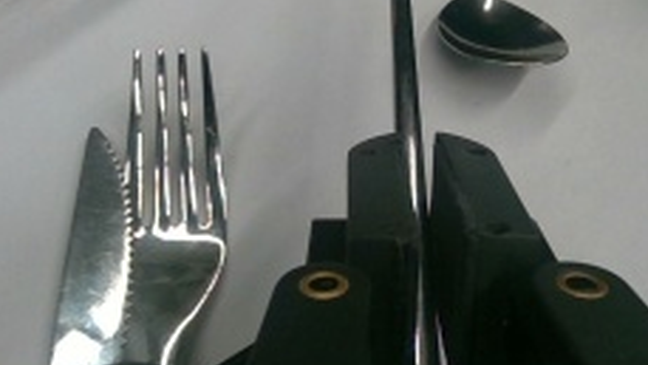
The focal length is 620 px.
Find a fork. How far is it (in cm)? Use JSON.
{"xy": [176, 224], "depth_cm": 14.5}
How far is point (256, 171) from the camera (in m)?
0.160
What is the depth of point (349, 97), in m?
0.177
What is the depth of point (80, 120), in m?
0.160
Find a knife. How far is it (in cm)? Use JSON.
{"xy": [86, 349], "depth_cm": 12.6}
